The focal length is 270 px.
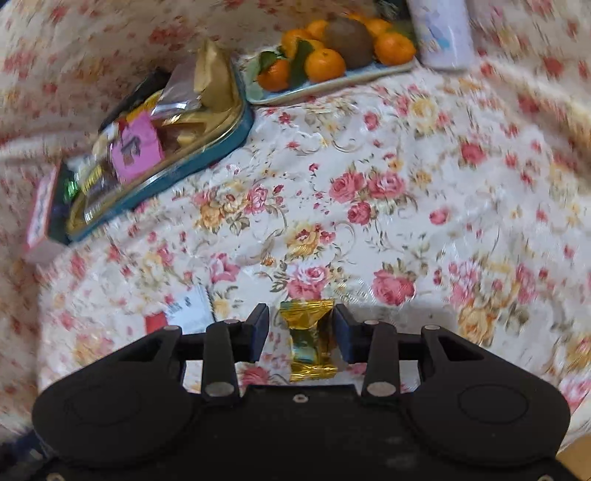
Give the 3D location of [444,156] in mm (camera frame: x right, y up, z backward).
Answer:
(109, 66, -184)

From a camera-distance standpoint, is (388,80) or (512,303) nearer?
(512,303)

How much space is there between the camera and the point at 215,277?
0.202 m

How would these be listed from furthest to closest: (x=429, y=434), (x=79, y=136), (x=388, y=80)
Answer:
1. (x=79, y=136)
2. (x=388, y=80)
3. (x=429, y=434)

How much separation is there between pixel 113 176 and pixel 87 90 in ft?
0.607

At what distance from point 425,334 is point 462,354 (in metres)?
0.015

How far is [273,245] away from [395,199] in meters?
0.092

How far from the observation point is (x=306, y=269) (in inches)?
7.25

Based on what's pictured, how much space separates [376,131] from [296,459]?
0.737 feet

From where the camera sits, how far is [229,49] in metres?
0.304

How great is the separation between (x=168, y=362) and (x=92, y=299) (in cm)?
27.1

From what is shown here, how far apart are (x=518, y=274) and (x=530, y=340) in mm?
43

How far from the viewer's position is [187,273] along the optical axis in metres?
0.212

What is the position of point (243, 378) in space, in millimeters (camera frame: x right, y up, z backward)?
(-40, -91, -167)

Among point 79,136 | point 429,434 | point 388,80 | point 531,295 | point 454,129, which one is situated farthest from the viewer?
point 79,136

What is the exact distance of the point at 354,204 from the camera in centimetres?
19.2

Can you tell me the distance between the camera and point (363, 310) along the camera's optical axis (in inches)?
6.41

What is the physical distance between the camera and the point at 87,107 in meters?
0.300

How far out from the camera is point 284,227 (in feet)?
0.661

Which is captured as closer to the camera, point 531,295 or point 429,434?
point 429,434

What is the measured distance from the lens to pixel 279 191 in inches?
8.52

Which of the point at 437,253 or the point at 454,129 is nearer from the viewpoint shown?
the point at 437,253

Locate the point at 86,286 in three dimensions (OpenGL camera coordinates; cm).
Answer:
(-26.0, -5.3, -25.4)
